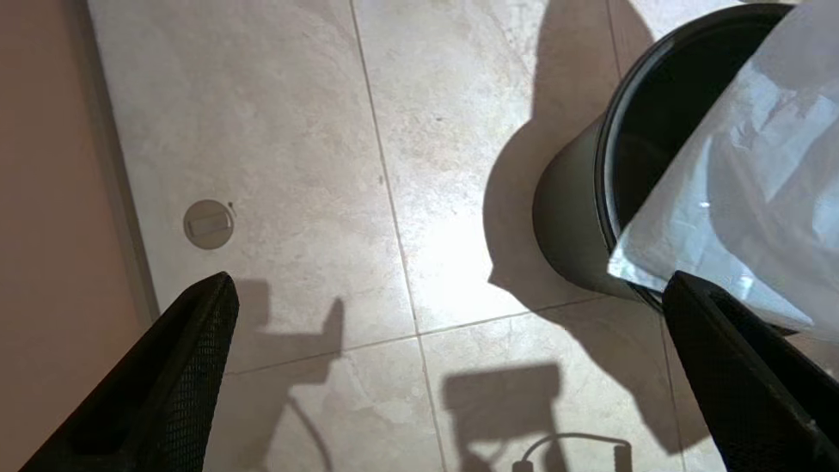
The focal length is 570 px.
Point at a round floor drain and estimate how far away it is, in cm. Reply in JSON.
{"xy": [211, 224], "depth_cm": 67.8}
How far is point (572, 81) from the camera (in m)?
0.698
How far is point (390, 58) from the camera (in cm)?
66.8
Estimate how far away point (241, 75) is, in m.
0.662
